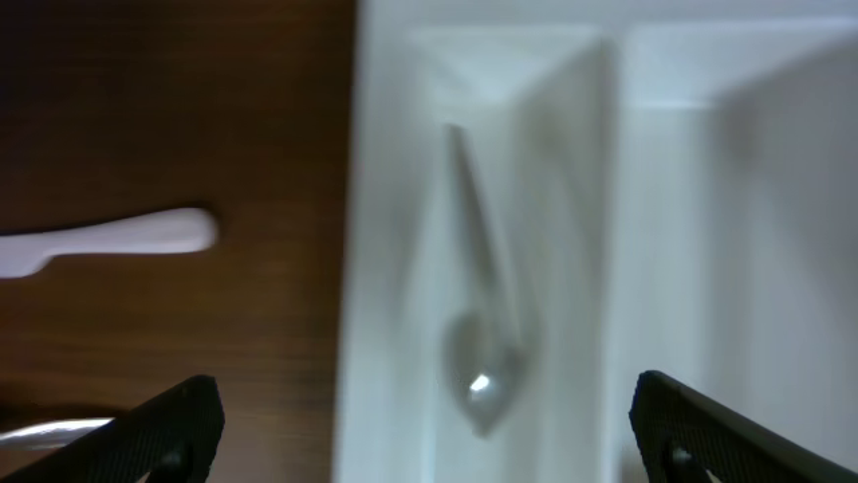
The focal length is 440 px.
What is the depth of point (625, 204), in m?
0.192
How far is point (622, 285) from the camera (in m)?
0.190
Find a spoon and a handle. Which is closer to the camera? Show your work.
Spoon: at (484, 356), depth ≈ 19.9 cm
Handle: at (174, 230), depth ≈ 22.3 cm
Comparison: 19.9 < 22.3
Answer: spoon
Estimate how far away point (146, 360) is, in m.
0.223
